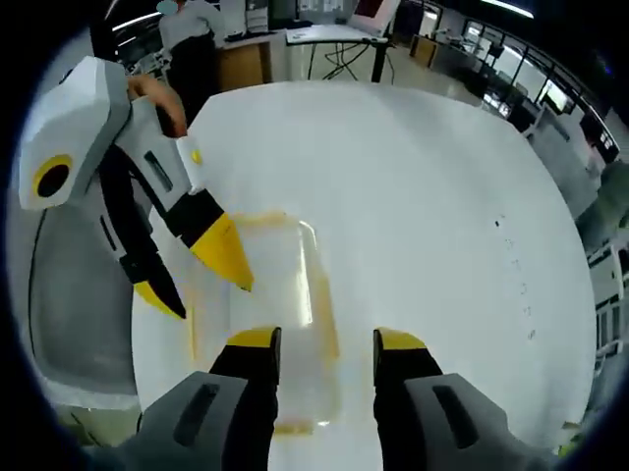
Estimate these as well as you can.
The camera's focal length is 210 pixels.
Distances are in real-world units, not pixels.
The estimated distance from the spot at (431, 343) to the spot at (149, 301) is 279 mm.
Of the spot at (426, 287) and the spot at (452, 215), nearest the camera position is the spot at (426, 287).
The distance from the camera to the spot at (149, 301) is 114 mm.
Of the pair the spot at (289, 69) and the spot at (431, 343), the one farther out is the spot at (289, 69).
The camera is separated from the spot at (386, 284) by 224 mm.
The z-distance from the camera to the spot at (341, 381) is 177 mm.
